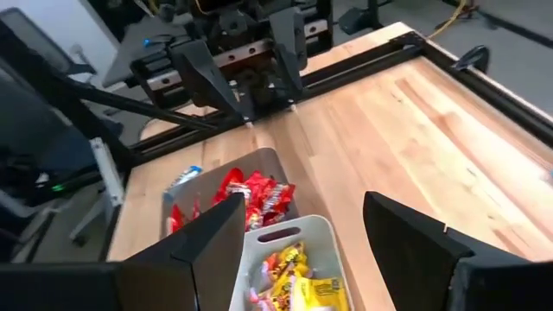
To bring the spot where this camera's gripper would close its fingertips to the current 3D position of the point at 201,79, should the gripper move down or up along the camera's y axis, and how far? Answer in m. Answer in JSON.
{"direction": "up", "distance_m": 0.079}

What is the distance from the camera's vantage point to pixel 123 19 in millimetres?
3171

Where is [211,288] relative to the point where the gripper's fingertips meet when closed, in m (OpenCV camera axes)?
(-0.028, 0.015, -0.040)

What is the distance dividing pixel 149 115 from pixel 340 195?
43.2cm

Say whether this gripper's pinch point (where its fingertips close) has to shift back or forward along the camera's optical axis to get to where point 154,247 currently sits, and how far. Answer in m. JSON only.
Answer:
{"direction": "back", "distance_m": 0.045}

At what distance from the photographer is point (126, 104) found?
571mm

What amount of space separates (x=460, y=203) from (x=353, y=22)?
2.573 metres

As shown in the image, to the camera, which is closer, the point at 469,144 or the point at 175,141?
the point at 469,144

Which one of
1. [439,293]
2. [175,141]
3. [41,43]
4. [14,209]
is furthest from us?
[41,43]

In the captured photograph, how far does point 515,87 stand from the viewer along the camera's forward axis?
1576mm

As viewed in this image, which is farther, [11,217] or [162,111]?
[11,217]

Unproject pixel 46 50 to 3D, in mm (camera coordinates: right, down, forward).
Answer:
(-2165, -962, 2538)

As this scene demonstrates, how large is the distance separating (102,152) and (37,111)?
1543 millimetres

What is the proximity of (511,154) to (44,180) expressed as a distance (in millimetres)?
973

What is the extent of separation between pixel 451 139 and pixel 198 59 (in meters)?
0.410

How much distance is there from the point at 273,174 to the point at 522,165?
351 mm

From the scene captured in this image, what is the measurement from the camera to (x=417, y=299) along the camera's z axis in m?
0.072

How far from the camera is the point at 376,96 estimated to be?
577 millimetres

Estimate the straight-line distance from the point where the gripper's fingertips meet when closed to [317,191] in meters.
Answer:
0.357

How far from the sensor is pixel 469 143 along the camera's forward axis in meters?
0.431

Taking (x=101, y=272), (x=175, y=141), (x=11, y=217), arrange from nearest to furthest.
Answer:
(x=101, y=272), (x=175, y=141), (x=11, y=217)

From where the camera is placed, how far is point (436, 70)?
57.1 centimetres

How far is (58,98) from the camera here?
526mm

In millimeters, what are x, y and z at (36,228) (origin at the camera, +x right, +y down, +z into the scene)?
(-1811, 540, 2040)

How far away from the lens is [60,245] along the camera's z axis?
1844 mm

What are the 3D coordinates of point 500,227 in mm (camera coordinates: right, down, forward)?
(267, 88, 338)

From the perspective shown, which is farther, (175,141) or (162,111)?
(175,141)
